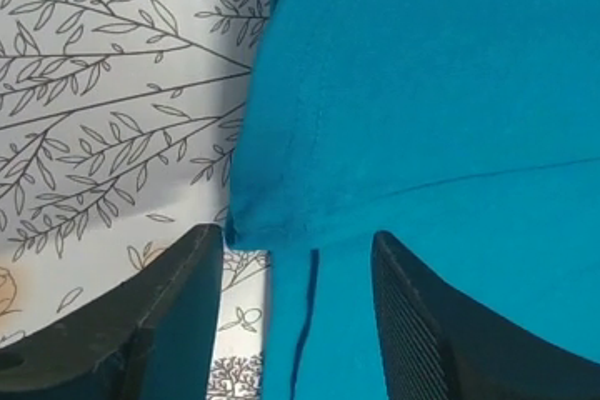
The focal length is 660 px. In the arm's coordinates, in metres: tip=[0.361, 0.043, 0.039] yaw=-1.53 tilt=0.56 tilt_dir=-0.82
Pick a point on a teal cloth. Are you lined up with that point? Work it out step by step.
Teal cloth: at (570, 85)
Spot straight below the gripper: (261, 203)
Gap right in the image ≈ 0.099 m
Gap up in the image ≈ 0.015 m
Image right, in the arm's axes = (cos(yaw), sin(yaw)) = (cos(-1.53), sin(-1.53)) = (0.041, -0.999)
Image up, in the arm's axes = (-sin(yaw), cos(yaw)) = (0.999, 0.041)
Move = gap right × image right + gap up × image up = 0.099 × (0.041, -0.999) + 0.015 × (0.999, 0.041) = (0.019, -0.098) m
New position = tip + move = (0.361, 0.043) + (0.019, -0.098) = (0.380, -0.055) m
Length of the move = √(0.019² + (-0.098)²) = 0.100 m
Lined up (within 0.02 m)? 0.100 ≥ 0.02, so no
